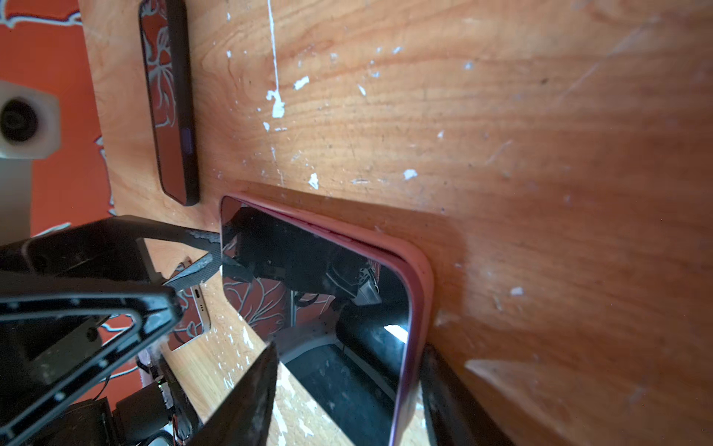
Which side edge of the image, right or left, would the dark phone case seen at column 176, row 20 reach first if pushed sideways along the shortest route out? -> left
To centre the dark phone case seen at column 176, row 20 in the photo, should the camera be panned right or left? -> left
